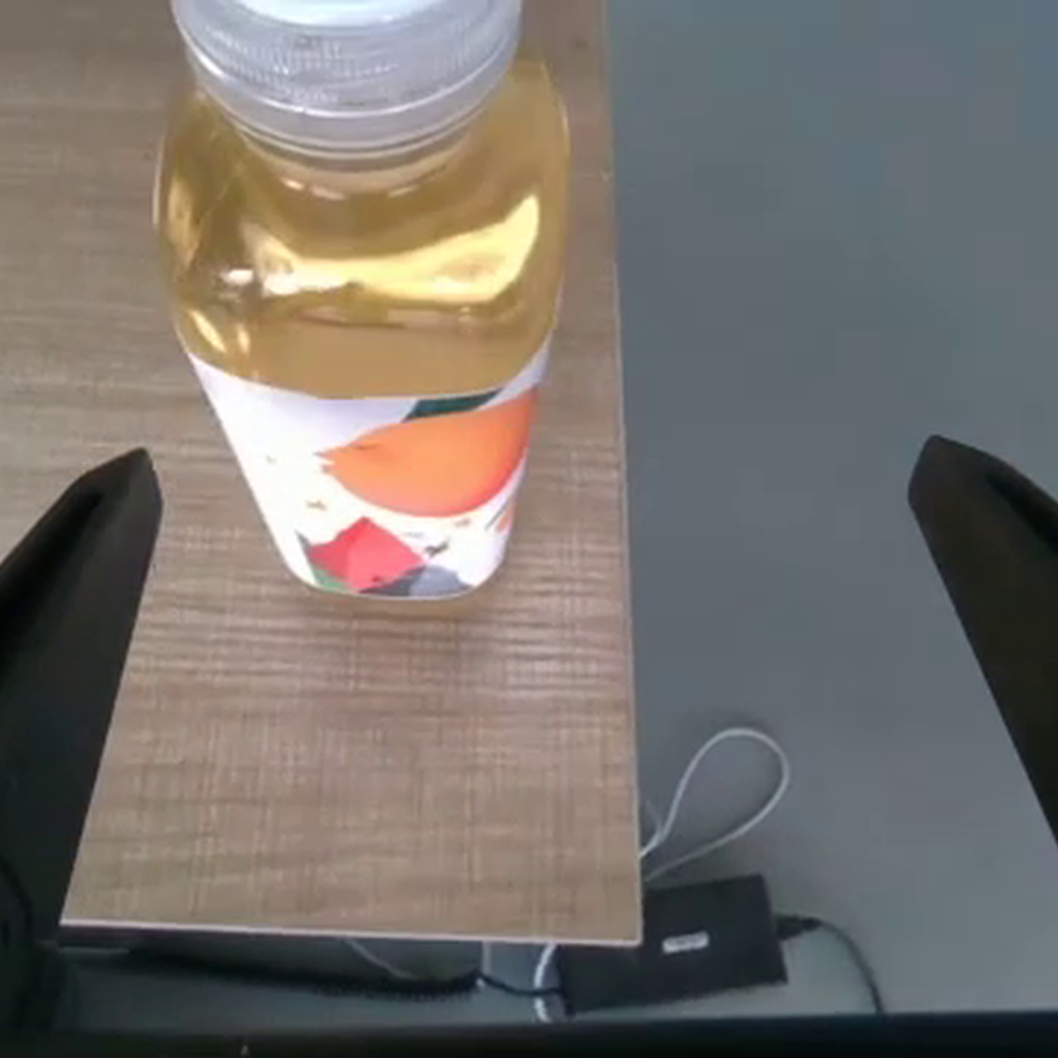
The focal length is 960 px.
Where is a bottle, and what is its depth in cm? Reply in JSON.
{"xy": [362, 163], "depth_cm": 11.5}
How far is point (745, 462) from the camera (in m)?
1.096
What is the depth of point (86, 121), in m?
0.335
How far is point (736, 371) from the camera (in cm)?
114.5
